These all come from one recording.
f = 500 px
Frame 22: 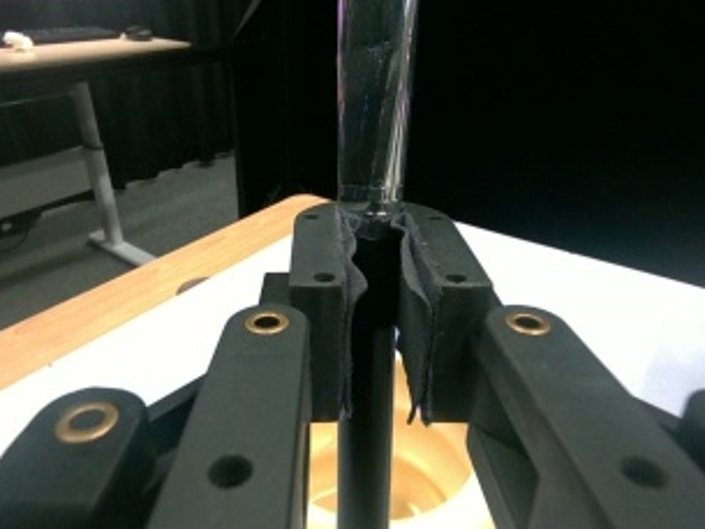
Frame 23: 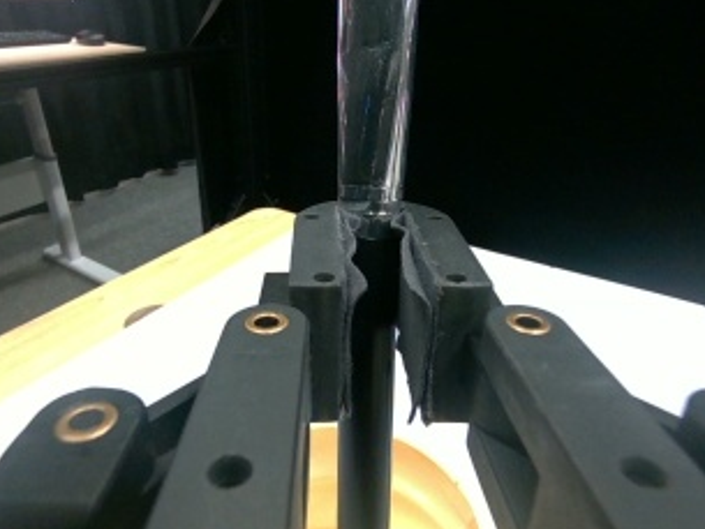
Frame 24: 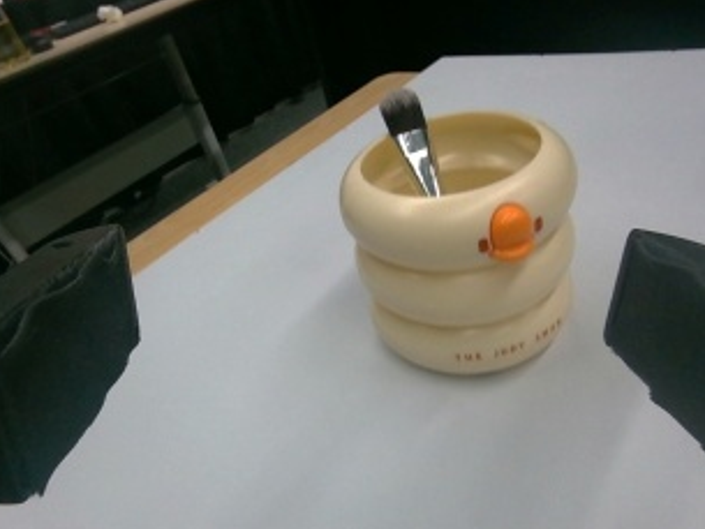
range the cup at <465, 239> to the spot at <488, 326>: 0.05 meters.
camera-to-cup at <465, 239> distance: 0.19 meters.
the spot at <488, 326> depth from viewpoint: 0.22 meters.
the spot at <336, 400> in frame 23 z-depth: 0.09 meters.
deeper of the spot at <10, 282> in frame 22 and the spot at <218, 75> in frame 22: The spot at <218, 75> in frame 22.
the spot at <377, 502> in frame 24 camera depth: 0.21 meters.
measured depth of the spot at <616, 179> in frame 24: 0.35 meters.
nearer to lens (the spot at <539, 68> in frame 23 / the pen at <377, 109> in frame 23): The pen at <377, 109> in frame 23.
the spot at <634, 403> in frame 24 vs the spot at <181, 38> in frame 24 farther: The spot at <181, 38> in frame 24.
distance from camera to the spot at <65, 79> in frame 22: 1.02 meters.
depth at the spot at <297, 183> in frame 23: 1.16 meters.
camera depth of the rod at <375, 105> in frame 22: 0.09 meters.
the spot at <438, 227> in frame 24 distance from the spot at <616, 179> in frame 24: 0.22 meters.
